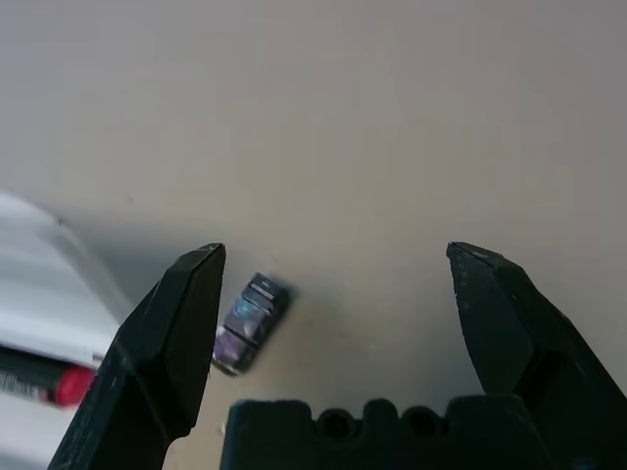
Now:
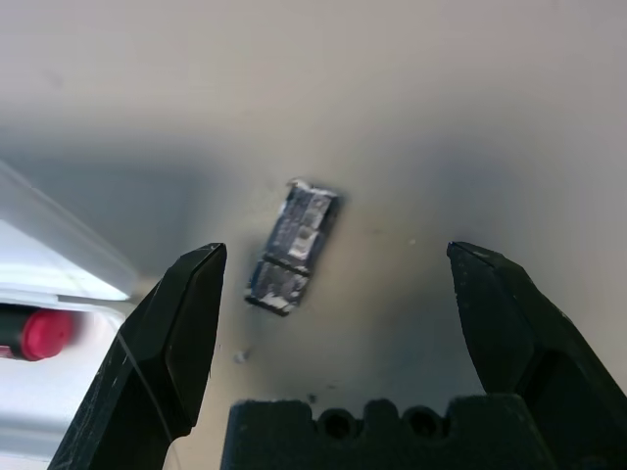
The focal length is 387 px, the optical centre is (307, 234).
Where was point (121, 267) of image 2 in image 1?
hidden
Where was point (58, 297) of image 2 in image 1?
[93, 356]
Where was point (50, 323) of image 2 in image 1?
[82, 378]
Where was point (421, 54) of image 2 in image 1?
[390, 204]
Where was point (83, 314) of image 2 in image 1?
hidden
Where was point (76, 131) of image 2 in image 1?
[134, 236]
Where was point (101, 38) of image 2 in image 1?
[166, 175]
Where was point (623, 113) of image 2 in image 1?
[540, 259]
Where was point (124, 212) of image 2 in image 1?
hidden
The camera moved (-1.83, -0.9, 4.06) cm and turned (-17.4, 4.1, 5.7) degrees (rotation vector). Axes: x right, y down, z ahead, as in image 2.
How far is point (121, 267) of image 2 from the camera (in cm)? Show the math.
In image 1: hidden, so can't triangulate
Estimated depth ≈ 14.0 cm
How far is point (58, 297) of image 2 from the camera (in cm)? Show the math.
In image 1: (93, 356)
Lens distortion: small
Without the rotation = (93, 356) rotated by (17.4, -4.1, -5.7) degrees = (76, 259)
Parallax in y = 259 − 297 = -38 px
Pixels from centre = 259 − 234 = 25 px
Depth = (focal length × move down − pixels from centre × move ahead) ÷ parallax = (387 × (-0.9) − 25 × 4.06) ÷ (-38) = (-348.3 − 101.5) ÷ (-38) = -449.8 ÷ (-38) = 11.8 cm
